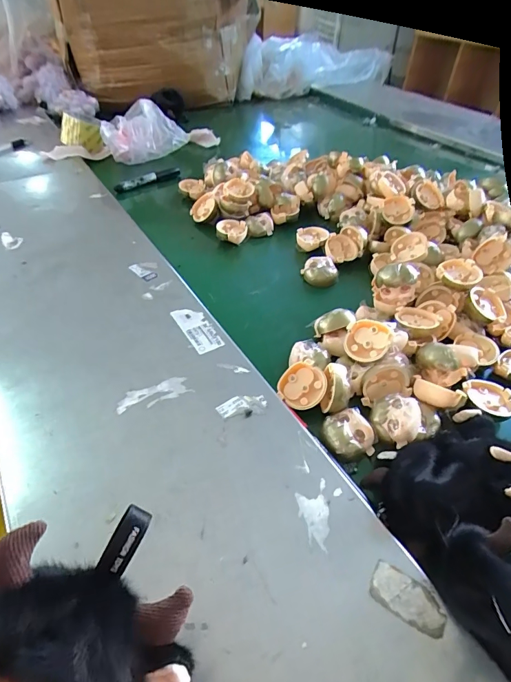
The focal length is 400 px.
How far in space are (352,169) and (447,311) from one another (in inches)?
13.83

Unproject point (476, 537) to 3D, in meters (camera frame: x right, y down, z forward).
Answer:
(0.152, 0.136, 0.273)

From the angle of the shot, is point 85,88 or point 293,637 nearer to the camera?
point 293,637

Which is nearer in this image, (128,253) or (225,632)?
(225,632)

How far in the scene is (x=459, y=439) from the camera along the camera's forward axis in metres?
0.359

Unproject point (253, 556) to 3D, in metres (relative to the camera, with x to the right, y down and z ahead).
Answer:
(-0.002, 0.153, 0.282)

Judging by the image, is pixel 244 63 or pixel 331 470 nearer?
pixel 331 470

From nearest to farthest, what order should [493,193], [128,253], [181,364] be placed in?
[181,364]
[128,253]
[493,193]

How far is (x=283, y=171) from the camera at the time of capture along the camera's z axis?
0.751 meters

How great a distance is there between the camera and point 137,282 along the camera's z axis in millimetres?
507

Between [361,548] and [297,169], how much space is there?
0.645m

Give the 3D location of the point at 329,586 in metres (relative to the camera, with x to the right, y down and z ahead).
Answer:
(0.051, 0.168, 0.271)

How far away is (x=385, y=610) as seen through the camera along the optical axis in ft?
0.853

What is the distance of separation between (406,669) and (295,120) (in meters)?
1.475

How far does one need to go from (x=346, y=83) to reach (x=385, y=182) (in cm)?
90.9

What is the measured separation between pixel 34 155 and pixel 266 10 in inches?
39.53

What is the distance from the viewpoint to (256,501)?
1.015 feet

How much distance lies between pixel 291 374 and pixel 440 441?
0.500ft

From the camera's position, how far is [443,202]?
65.4 centimetres

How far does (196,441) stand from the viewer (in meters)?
0.348

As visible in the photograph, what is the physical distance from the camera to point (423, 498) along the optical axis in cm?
30.0

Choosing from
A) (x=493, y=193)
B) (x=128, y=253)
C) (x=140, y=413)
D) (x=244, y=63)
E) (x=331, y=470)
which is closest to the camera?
(x=331, y=470)

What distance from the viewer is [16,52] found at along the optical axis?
0.931 meters
